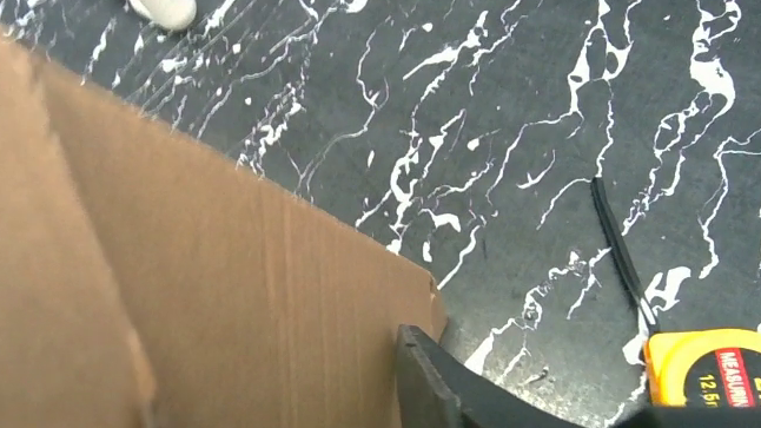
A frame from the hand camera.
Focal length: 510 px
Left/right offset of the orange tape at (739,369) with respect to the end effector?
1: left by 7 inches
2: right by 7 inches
2: right by 7 inches
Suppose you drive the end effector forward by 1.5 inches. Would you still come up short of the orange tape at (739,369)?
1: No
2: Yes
1: No
